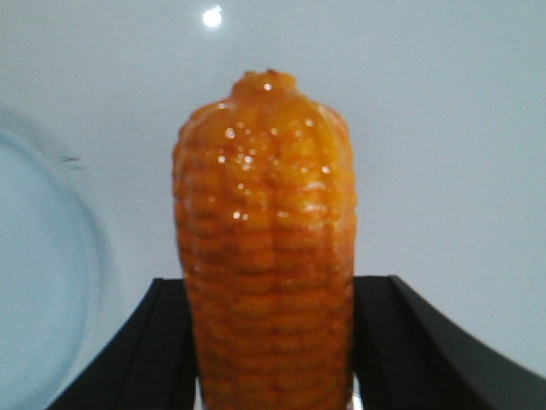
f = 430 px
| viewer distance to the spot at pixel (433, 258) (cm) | 24.0 |
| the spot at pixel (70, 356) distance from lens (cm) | 23.4 |
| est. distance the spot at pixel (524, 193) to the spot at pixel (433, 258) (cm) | 6.3 |
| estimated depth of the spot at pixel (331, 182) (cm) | 8.5 |
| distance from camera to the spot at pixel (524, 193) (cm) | 24.2 |
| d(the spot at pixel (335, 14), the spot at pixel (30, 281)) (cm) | 22.8 |
